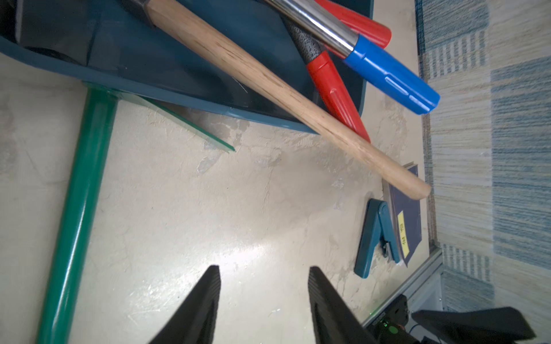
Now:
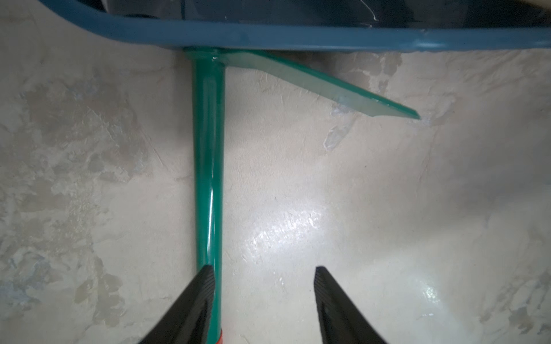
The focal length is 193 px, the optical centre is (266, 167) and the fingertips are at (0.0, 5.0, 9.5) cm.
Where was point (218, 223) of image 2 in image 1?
[86, 232]
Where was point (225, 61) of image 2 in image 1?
[119, 95]
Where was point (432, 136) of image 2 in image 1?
[269, 173]
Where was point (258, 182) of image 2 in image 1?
[137, 193]
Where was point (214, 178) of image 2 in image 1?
[91, 187]
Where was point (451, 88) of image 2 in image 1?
[278, 145]
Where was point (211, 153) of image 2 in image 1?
[92, 164]
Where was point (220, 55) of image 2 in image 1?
[113, 91]
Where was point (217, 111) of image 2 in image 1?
[104, 129]
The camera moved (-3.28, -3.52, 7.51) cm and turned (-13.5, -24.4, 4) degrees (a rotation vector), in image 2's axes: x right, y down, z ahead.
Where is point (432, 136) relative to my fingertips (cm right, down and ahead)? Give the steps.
In image 1: (269, 173)
Lens distortion: small
Corrected for the turn = (269, 173) rotated by (13.5, 24.4, -4) degrees = (357, 121)
Disparity in x = 357 - 432 = -75 px
Pixels from centre = 357 - 266 = 91 px
Depth = (focal length · move right - pixels from centre · move ahead) / disparity = (193 · (-3.28) - 91 · 7.51) / (-75) = (-633.04 - 683.41) / (-75) = -1316.45 / (-75) = 17.6 cm
Right of the camera ≈ 15.2 cm
Down from the camera ≈ -2.6 cm
From the fingertips = (right, down, depth) - fingertips = (15.2, -2.6, 17.6) - (0.0, 5.0, 9.5) = (15.2, -7.6, 8.1) cm
Would closing now pinch that exact spot? no
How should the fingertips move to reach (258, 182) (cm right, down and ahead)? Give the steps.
In image 1: (137, 193)
Lens distortion: small
Corrected for the turn = (137, 193) rotated by (13.5, 24.4, -4) degrees = (235, 151)
Disparity in y = 151 - 182 = -31 px
Pixels from centre = 151 - 167 = -16 px
Depth = (focal length · move down - pixels from centre · move ahead) / disparity = (193 · (-3.52) - (-16) · 7.51) / (-31) = (-679.36 - (-120.16)) / (-31) = -559.2 / (-31) = 18.0 cm
Right of the camera = (x - centre x) · depth / focal length = (258 - 266) · 18.0 / 193 = -0.7 cm
Down from the camera = (y - centre y) · depth / focal length = (182 - 167) · 18.0 / 193 = 1.4 cm
From the fingertips = (right, down, depth) - fingertips = (-0.7, 1.4, 18.0) - (0.0, 5.0, 9.5) = (-0.7, -3.6, 8.5) cm
Would closing now pinch that exact spot? no
